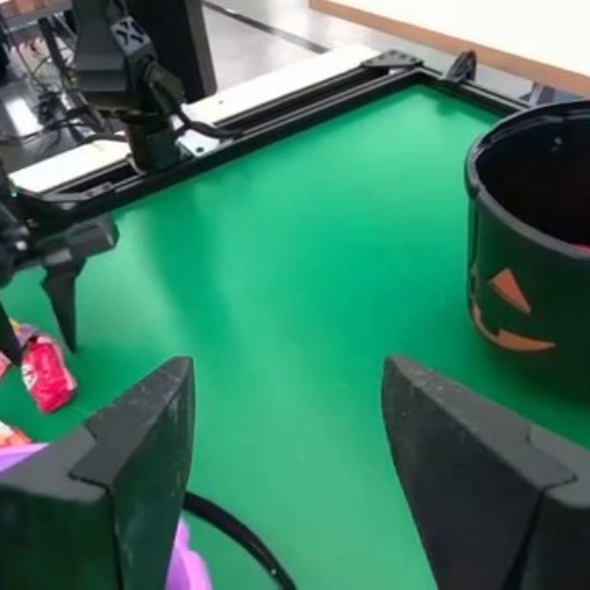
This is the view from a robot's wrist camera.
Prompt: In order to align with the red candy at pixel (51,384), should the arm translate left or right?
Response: Left, judging by the image.

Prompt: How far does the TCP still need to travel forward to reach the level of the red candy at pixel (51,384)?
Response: 26 centimetres or so.

